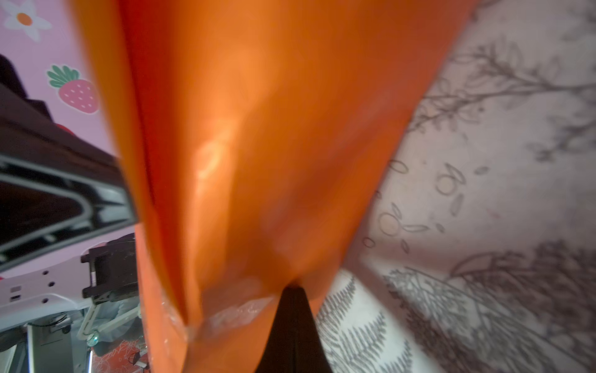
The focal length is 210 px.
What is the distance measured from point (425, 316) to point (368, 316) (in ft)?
0.094

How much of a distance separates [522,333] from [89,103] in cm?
72.1

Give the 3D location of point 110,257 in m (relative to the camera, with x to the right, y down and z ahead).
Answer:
(-0.279, 0.105, 0.316)

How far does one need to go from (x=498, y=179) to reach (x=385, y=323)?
0.235 feet

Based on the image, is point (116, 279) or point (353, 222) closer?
point (353, 222)

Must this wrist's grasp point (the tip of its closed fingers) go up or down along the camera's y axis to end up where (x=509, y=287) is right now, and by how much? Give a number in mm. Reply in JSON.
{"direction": "up", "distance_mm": 23}

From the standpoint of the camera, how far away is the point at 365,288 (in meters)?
0.100

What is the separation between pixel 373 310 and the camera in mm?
99

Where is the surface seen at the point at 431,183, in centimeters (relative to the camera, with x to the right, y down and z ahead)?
(4.7, 0.0, 7.2)

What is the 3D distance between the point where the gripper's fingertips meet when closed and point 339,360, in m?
0.059

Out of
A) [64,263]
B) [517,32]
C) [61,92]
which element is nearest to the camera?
[517,32]

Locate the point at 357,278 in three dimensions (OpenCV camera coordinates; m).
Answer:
(0.031, 0.044, 0.104)

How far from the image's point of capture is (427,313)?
7.9cm

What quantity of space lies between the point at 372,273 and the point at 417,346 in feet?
0.094

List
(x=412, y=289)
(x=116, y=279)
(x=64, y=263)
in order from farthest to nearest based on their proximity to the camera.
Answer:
(x=116, y=279)
(x=64, y=263)
(x=412, y=289)

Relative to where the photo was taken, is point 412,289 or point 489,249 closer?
point 489,249

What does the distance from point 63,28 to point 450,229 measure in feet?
2.343

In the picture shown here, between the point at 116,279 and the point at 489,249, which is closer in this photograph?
the point at 489,249

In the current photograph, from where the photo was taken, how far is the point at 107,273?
0.313 metres

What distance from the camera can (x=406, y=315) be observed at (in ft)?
0.281

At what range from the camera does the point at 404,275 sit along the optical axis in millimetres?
84

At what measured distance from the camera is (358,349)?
0.109 meters

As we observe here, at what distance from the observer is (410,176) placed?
0.077 m

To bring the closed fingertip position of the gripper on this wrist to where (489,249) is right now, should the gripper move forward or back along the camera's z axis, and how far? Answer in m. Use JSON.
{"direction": "back", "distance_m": 0.033}

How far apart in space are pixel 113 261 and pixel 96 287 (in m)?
0.037

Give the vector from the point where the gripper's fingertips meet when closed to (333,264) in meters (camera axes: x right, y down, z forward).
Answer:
(0.020, -0.012, 0.012)

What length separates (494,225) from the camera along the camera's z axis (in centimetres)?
6.1
